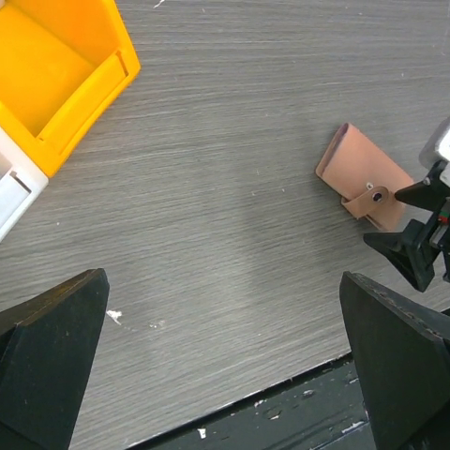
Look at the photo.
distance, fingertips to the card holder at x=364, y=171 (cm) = 32.0
